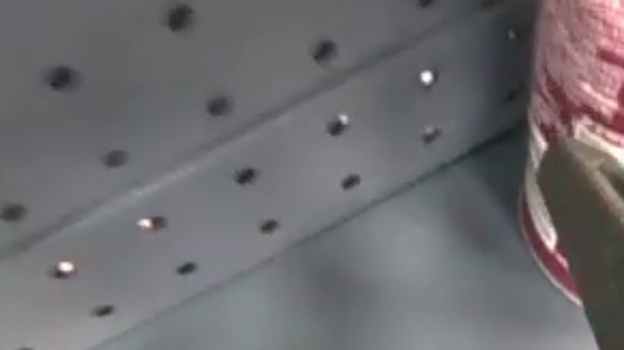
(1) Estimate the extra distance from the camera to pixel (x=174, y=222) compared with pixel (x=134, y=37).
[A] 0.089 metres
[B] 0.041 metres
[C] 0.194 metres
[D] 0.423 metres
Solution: [B] 0.041 metres
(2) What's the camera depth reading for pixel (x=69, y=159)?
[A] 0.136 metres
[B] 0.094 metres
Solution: [A] 0.136 metres
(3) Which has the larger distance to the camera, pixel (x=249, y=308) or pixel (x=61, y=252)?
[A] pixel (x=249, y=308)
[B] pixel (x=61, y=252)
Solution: [A] pixel (x=249, y=308)
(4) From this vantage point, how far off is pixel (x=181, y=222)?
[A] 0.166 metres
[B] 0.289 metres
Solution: [A] 0.166 metres
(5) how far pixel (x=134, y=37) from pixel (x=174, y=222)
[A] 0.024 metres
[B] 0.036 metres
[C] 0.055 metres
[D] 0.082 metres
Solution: [C] 0.055 metres
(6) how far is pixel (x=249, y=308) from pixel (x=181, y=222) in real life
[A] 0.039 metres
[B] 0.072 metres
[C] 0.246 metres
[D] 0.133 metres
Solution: [A] 0.039 metres
